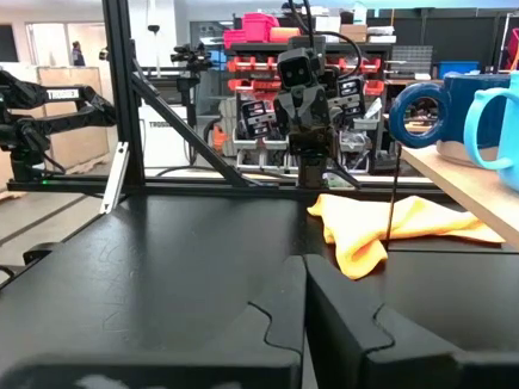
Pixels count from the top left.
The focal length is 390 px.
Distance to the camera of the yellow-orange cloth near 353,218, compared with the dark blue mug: farther.
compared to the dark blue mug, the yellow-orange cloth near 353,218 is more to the left in this shot.
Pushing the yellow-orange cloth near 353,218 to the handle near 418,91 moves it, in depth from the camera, closer
